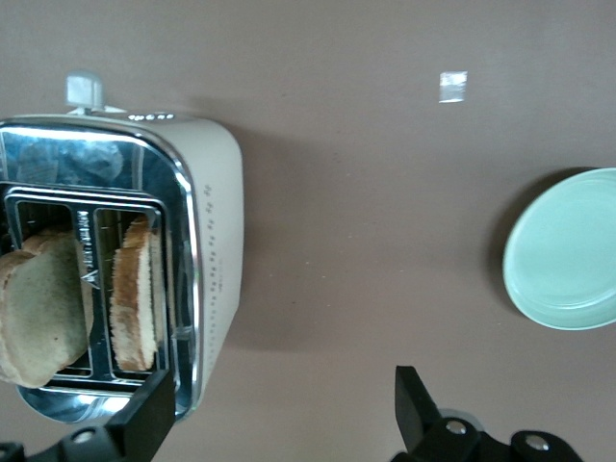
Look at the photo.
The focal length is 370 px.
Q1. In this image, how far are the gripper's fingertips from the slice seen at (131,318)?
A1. around 119 mm

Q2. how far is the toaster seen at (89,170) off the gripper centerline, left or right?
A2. 130 mm to the left

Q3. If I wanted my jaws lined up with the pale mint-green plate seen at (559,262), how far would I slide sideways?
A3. 307 mm to the right

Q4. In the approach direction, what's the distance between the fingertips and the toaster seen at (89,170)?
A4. around 78 mm

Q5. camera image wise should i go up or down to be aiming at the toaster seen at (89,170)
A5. up

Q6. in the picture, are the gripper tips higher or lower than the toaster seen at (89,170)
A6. lower

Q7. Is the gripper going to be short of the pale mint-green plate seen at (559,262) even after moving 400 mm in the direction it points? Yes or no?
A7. no

